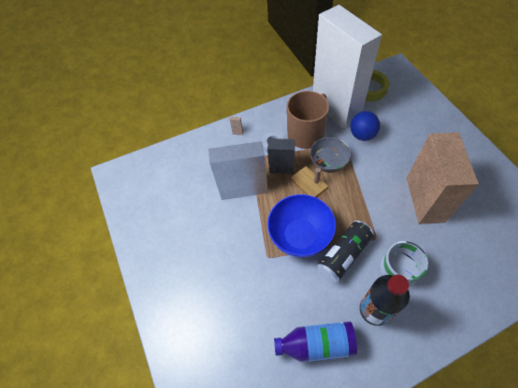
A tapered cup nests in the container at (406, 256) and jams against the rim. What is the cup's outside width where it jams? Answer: Around 3 inches
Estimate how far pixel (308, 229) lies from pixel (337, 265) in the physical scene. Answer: Around 5 inches
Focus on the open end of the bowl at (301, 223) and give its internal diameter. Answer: Around 5 inches
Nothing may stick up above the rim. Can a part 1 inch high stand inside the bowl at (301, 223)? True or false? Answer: True
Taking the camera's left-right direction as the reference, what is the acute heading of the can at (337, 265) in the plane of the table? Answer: Around 48 deg
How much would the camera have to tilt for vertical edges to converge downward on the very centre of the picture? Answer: Around 32 deg
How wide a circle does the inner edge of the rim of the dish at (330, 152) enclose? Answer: Around 4 inches
